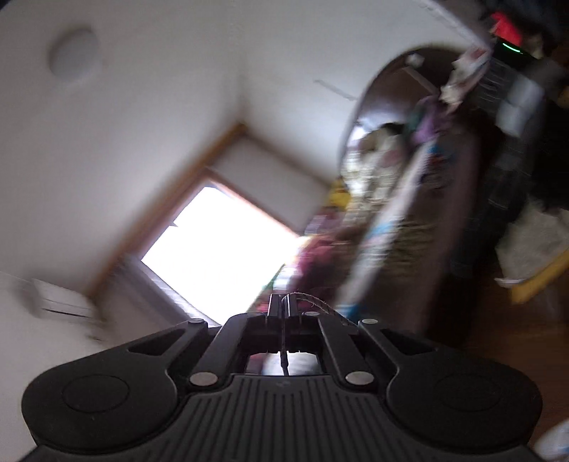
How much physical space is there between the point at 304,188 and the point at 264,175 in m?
0.514

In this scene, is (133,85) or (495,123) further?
(133,85)

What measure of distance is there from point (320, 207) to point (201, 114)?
172.6 centimetres

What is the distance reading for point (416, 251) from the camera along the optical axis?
3.198ft

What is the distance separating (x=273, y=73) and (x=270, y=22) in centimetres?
54.6

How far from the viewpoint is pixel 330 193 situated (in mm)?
3083

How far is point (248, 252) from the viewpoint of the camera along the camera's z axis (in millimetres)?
2918

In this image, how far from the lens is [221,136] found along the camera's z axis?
307.2 cm

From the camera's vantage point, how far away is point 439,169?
1.147m

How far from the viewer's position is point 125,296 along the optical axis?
2548 millimetres

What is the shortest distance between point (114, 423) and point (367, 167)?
1.900 metres

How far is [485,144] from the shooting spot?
1179 mm

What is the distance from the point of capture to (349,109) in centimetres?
205.5

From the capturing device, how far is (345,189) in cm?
283.9

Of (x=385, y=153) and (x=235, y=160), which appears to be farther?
(x=235, y=160)

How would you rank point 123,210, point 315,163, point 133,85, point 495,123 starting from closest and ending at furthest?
1. point 495,123
2. point 133,85
3. point 123,210
4. point 315,163

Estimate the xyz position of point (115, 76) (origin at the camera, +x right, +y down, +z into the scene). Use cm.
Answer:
(-120.6, -115.5, 137.9)

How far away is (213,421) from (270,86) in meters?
2.741

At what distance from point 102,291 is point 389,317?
117.64 inches

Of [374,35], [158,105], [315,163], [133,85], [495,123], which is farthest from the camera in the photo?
[315,163]

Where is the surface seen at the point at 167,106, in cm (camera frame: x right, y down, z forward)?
(-103.6, -118.0, 205.0)

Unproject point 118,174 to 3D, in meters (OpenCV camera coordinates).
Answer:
(-1.480, -0.564, 2.046)

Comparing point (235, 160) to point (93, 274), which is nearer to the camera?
point (93, 274)
